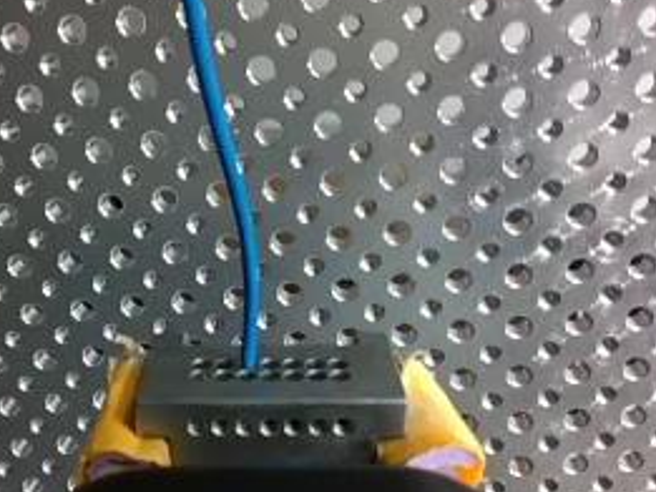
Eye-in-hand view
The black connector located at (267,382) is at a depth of 11.8 cm.
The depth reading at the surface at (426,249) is 27.3 cm.
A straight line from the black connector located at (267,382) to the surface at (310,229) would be 15.2 cm long.
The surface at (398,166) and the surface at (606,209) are 7.0 cm apart.
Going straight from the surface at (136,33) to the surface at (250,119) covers 4.6 cm.
